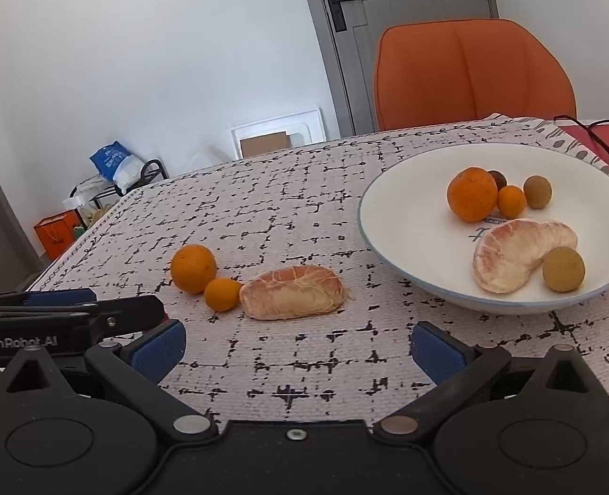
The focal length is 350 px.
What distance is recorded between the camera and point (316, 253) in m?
0.275

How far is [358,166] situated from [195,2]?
1.576 m

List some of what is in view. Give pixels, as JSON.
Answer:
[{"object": "white bowl", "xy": [400, 248]}]

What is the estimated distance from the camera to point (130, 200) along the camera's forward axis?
0.525 meters

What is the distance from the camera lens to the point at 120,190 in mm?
1820

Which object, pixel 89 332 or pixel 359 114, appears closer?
pixel 89 332

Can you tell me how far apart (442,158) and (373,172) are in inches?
3.64

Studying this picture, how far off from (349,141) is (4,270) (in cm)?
274.1

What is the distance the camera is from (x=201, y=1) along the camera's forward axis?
135.2cm

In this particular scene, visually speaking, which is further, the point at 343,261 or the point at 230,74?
the point at 230,74

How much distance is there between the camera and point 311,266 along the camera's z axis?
0.760 feet

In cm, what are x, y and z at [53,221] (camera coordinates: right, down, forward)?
(-172.6, -17.1, 198.4)

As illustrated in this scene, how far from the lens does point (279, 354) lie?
0.657 ft

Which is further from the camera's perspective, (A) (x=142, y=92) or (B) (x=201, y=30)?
(A) (x=142, y=92)

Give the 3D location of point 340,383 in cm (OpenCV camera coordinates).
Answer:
(1.9, 7.1, 17.4)

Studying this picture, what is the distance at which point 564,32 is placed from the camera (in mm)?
777

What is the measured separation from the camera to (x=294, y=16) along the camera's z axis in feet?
4.497

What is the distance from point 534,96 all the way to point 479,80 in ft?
0.434
